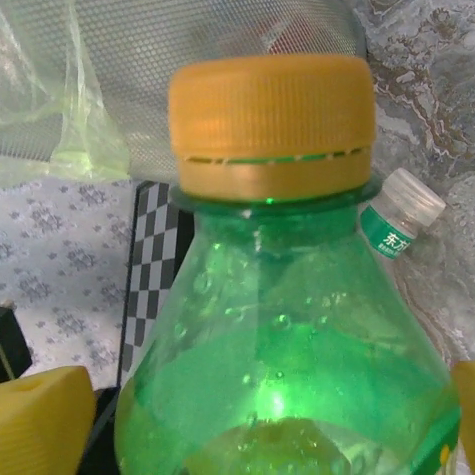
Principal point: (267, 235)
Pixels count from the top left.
Hey, could you tell me where the green bottle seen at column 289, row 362 sits relative to the gripper camera? Give me x, y, z in metres, with the axes defined as x forward, y right, z down.
(0.076, 0.004, 0.025)

